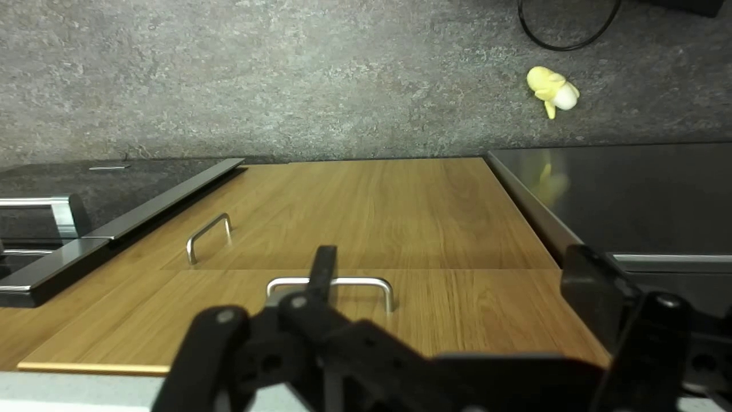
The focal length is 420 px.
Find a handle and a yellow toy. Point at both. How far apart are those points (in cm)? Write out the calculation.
Handle: at (222, 216), depth ≈ 55.6 cm
Yellow toy: at (555, 90), depth ≈ 91.6 cm
Difference in the image plane ≈ 65.9 cm
Depth difference = 91.6 − 55.6 = 36.0 cm
Straight-line distance = √(difference in the image plane² + depth difference²) = √(65.9² + 36.0²) = 75.1 cm
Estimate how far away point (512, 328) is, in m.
0.314
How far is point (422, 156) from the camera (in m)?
1.040
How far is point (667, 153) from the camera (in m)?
0.773
